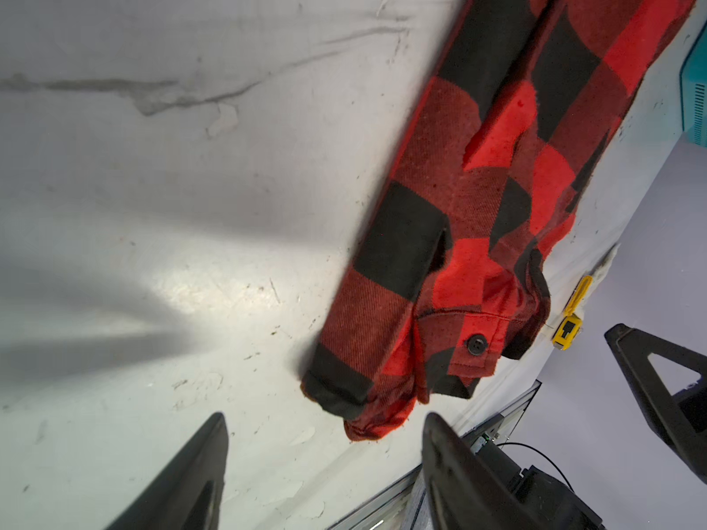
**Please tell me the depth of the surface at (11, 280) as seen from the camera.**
6.5 centimetres.

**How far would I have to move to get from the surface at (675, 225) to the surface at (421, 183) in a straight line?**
70.3 centimetres.

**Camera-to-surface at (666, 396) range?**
21.4 centimetres.

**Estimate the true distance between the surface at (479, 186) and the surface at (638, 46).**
9.3 centimetres.

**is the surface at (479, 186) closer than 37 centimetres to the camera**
Yes.

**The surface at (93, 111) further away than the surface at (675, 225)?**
No.

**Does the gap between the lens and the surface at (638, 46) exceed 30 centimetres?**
No.

